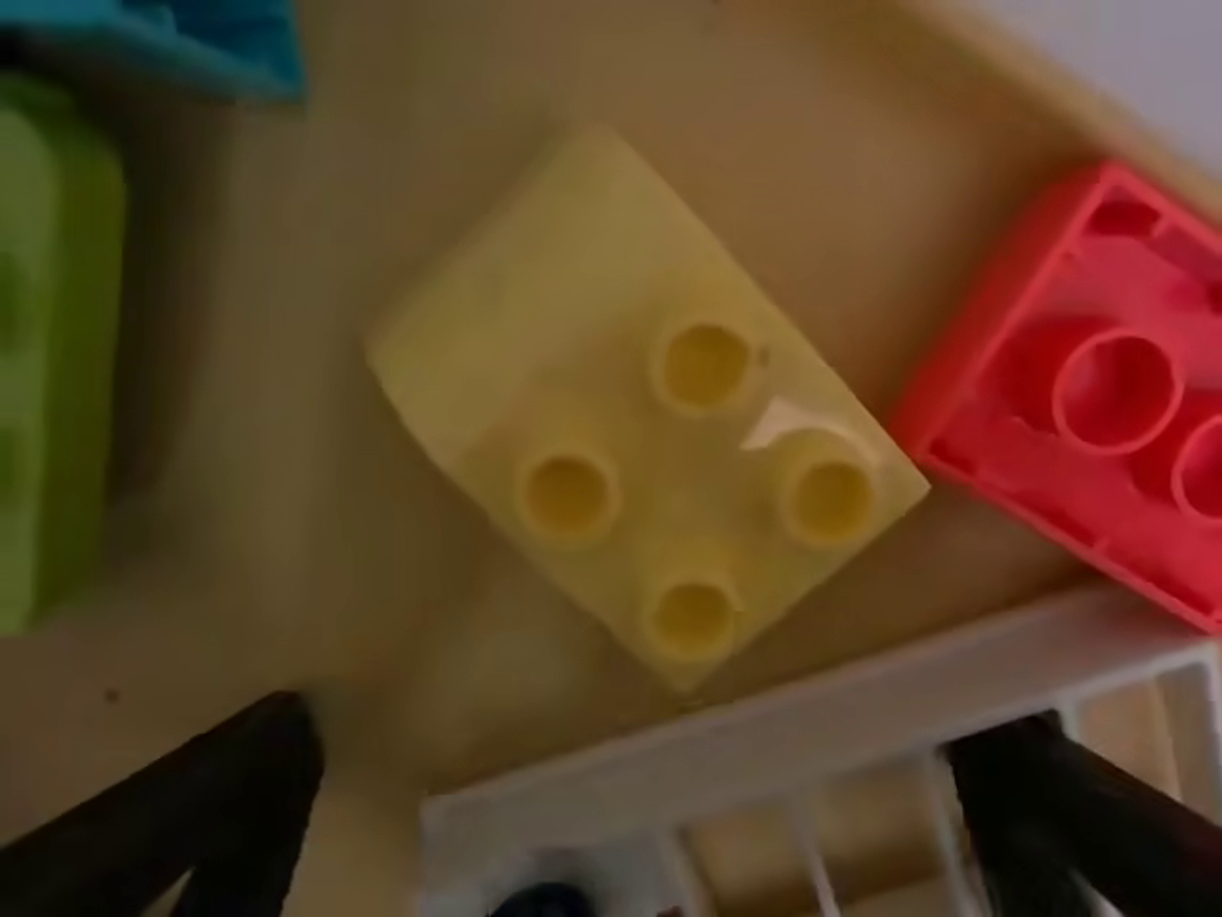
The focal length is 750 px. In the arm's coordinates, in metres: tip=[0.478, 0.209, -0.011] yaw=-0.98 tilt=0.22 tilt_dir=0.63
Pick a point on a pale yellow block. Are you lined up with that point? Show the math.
Pale yellow block: pixel (587, 363)
Spot straight below the gripper: (631, 736)
Gap right in the image ≈ -0.004 m
Gap up in the image ≈ 0.048 m
Image right, in the arm's axes = (cos(yaw), sin(yaw)) = (cos(-0.98), sin(-0.98)) = (0.557, -0.830)
Image up, in the arm's axes = (-sin(yaw), cos(yaw)) = (0.830, 0.557)
Move = gap right × image right + gap up × image up = -0.004 × (0.557, -0.830) + 0.048 × (0.830, 0.557) = (0.038, 0.030) m
Goal = tip + move = (0.478, 0.209) + (0.038, 0.030) = (0.516, 0.239) m
Distance to move = √(0.038² + 0.030²) = 0.048 m
Lined up (within 0.02 m)? 0.048 ≥ 0.02, so no
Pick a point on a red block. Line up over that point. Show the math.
Red block: pixel (1066, 400)
Spot straight below the gripper: (631, 736)
Gap right in the image ≈ 0.048 m
Gap up in the image ≈ 0.044 m
Image right, in the arm's axes = (cos(yaw), sin(yaw)) = (cos(-0.98), sin(-0.98)) = (0.557, -0.830)
Image up, in the arm's axes = (-sin(yaw), cos(yaw)) = (0.830, 0.557)
Move = gap right × image right + gap up × image up = 0.048 × (0.557, -0.830) + 0.044 × (0.830, 0.557) = (0.063, -0.015) m
Goal = tip + move = (0.478, 0.209) + (0.063, -0.015) = (0.541, 0.194) m
Distance to move = √(0.063² + (-0.015)²) = 0.065 m
Lined up to begin with (within 0.02 m)? 0.065 ≥ 0.02, so no
